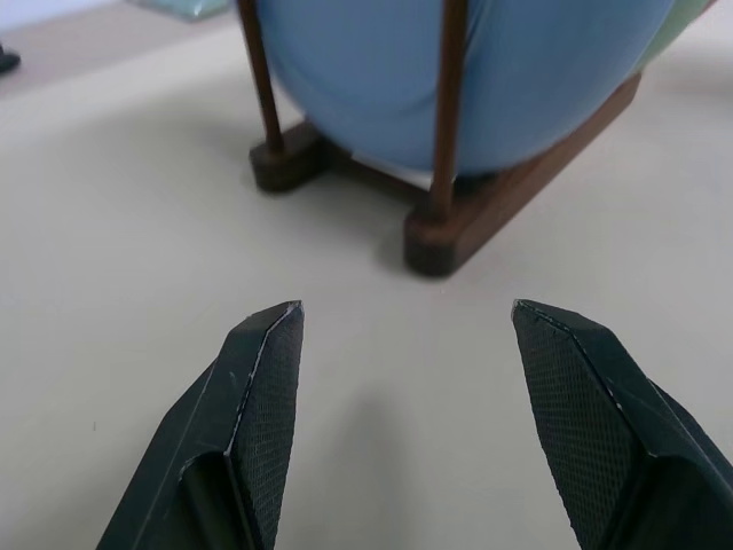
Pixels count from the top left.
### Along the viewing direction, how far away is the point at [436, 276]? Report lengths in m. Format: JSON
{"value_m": 0.18}

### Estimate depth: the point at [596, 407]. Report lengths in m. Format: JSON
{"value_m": 0.07}

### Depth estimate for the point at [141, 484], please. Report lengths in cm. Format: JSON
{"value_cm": 6}

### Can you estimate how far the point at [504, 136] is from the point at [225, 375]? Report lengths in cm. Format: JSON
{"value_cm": 12}

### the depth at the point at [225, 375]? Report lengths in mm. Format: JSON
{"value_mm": 70}

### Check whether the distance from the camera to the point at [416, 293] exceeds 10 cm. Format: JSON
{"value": true}

